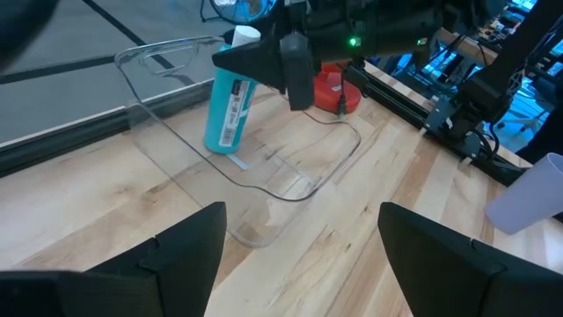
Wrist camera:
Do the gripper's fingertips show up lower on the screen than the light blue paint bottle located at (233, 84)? Yes.
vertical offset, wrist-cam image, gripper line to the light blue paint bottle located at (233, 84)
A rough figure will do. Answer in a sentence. It's 1 in up.
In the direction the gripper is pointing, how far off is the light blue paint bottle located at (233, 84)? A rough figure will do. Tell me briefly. Looks like 9 in.
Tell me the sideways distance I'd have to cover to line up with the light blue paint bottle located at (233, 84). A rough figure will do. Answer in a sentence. I'd say 3 in left.
